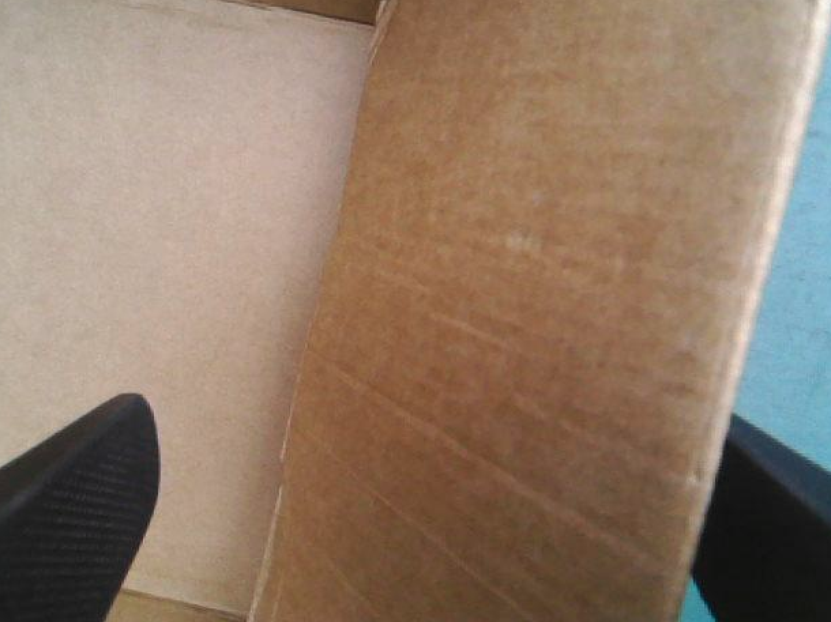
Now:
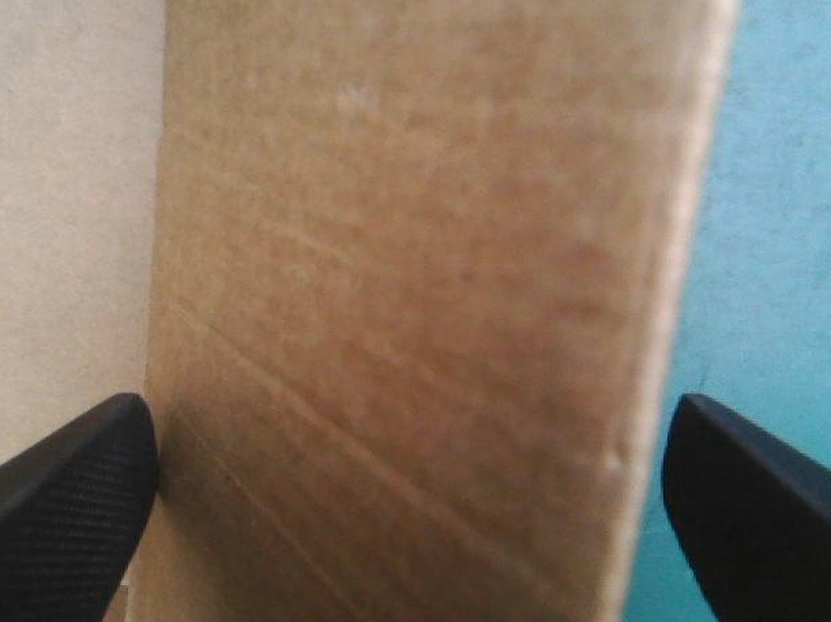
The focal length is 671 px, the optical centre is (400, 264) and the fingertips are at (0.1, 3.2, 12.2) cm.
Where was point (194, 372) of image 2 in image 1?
[348, 418]
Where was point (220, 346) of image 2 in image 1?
[377, 400]
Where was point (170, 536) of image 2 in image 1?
[312, 548]
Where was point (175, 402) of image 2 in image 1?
[325, 441]
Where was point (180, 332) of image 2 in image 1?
[336, 388]
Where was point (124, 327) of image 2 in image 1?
[276, 382]
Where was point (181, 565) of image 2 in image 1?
[319, 573]
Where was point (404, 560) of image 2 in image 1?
[538, 549]
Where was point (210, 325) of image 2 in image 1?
[369, 384]
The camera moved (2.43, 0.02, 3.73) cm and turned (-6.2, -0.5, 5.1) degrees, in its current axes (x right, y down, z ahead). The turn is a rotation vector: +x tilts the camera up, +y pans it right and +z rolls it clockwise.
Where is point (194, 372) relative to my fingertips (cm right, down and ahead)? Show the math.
Same point in image 1: (348, 418)
Lens distortion: small
With the camera's turn undone = (348, 418) rotated by (6.2, 0.5, -5.1) degrees = (365, 347)
Disparity in x = 365 − 194 = 171 px
Pixels from centre = 365 − 400 = -35 px
Depth = (focal length × move right − pixels from centre × move ahead) / disparity = (671 × 2.43 − (-35) × 3.73) / 171 = (1630.53 − (-130.55)) / 171 = 1761.08 / 171 = 10.3 cm
Right of the camera = (x − centre x) × depth / focal length = (194 − 400) × 10.3 / 671 = -3.2 cm
Down from the camera = (y − centre y) × depth / focal length = (372 − 264) × 10.3 / 671 = 1.7 cm
Offset = (right, down, depth) − fingertips = (-3.2, 1.7, 10.3) − (0.1, 3.2, 12.2) = (-3.3, -1.5, -1.9) cm
Would closing now pinch that exact spot? no
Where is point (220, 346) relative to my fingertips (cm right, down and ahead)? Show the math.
Same point in image 1: (377, 400)
Lens distortion: small
With the camera's turn undone = (377, 400) rotated by (6.2, 0.5, -5.1) degrees = (392, 327)
Disparity in x = 392 − 220 = 172 px
Pixels from centre = 392 − 400 = -8 px
Depth = (focal length × move right − pixels from centre × move ahead) / disparity = (671 × 2.43 − (-8) × 3.73) / 172 = (1630.53 − (-29.84)) / 172 = 1660.37 / 172 = 9.7 cm
Right of the camera = (x − centre x) × depth / focal length = (220 − 400) × 9.7 / 671 = -2.6 cm
Down from the camera = (y − centre y) × depth / focal length = (346 − 264) × 9.7 / 671 = 1.2 cm
Offset = (right, down, depth) − fingertips = (-2.6, 1.2, 9.7) − (0.1, 3.2, 12.2) = (-2.7, -2.0, -2.5) cm
Would closing now pinch that exact spot? no
